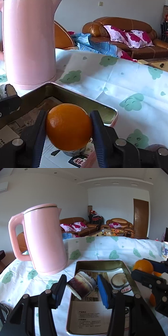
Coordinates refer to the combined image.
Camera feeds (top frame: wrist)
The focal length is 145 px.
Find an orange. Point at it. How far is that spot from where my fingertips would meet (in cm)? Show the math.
Where the fingertips would meet: pixel (68, 117), depth ~ 12.9 cm
Orange: pixel (68, 127), depth ~ 9.8 cm
Forward = object depth - fingertip depth = 9.8 - 12.9 = -3.1 cm
Right of the fingertips ~ 0.0 cm
Down from the fingertips ~ -0.1 cm
Distance = sqrt(forward**2 + right**2 + down**2) = sqrt((-3.1)**2 + 0.0**2 + (-0.1)**2) = 3.1 cm
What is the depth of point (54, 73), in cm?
38.4
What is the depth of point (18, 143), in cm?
7.5
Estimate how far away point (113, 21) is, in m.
2.602
